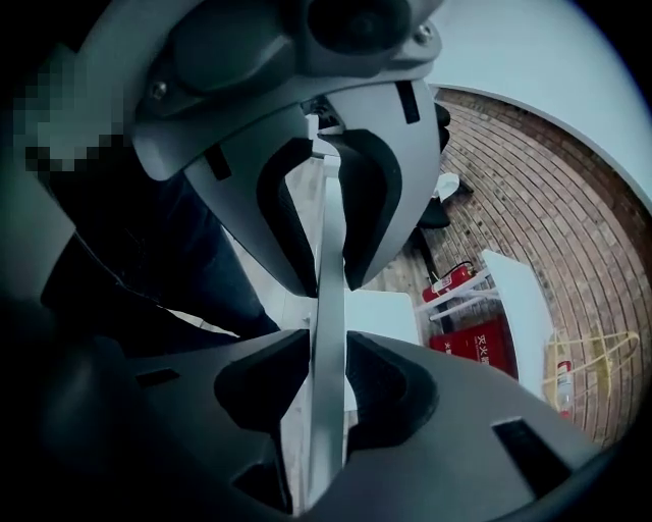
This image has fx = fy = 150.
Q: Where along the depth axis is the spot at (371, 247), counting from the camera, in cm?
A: About 10.6 cm from the camera.
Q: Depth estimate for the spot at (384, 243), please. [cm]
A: It's roughly 10.5 cm from the lens.
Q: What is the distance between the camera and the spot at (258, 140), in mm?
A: 61 mm.
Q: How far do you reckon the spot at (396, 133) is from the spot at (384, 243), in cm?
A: I get 6.8 cm.
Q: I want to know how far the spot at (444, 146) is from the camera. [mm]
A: It's about 907 mm away.
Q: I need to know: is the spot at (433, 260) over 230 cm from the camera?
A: no
